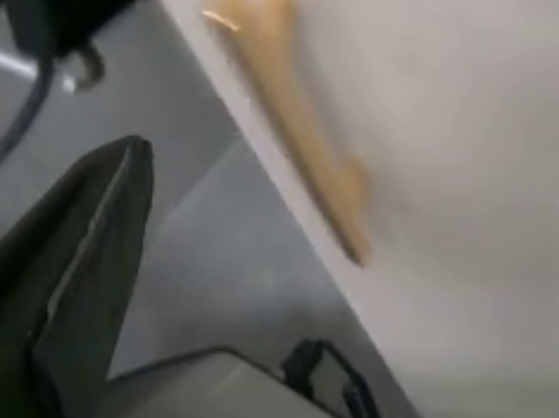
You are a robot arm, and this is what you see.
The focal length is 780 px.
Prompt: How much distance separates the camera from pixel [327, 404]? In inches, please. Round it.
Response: 32

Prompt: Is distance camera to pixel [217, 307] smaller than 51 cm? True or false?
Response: false

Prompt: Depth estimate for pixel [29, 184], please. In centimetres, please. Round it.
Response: 93

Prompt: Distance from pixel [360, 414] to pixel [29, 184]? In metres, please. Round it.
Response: 0.46

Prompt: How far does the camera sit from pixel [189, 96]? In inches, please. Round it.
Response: 41

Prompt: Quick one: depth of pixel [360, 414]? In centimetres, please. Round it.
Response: 74

